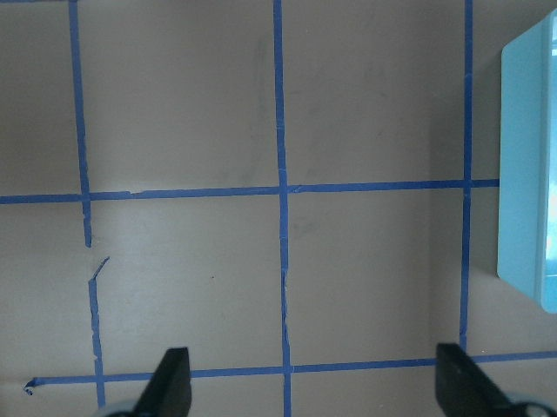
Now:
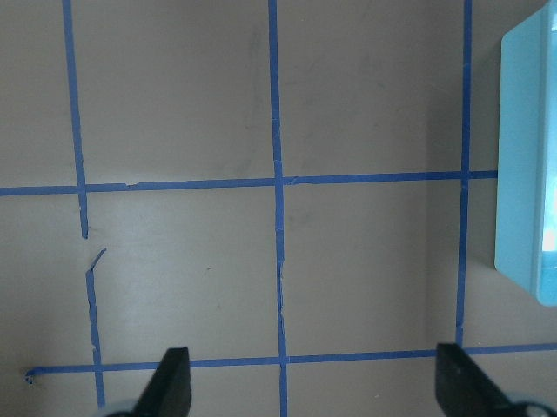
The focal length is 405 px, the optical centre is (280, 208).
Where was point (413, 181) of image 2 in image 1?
[416, 189]
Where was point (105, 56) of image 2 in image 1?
[111, 65]
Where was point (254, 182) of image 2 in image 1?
[259, 191]
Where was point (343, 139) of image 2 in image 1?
[347, 148]
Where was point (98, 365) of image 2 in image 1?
[100, 375]
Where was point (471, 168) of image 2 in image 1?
[473, 177]
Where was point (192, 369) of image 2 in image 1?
[195, 378]
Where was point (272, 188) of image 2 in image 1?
[277, 196]
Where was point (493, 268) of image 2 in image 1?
[496, 276]
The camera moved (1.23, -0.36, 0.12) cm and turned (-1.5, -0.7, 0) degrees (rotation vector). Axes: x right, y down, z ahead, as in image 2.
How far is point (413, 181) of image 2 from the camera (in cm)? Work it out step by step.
In image 1: (416, 189)
Lens distortion: small
Without the rotation = (416, 189) rotated by (1.5, 0.7, 0) degrees = (422, 178)
Shift in x = 422 - 413 = 9 px, too small to triangulate
Depth ≈ 51.8 cm
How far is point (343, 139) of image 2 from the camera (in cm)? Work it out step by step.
In image 1: (347, 148)
Lens distortion: small
Without the rotation = (347, 148) rotated by (1.5, 0.7, 0) degrees = (352, 137)
Shift in x = 352 - 343 = 9 px, too small to triangulate
Depth ≈ 50.8 cm
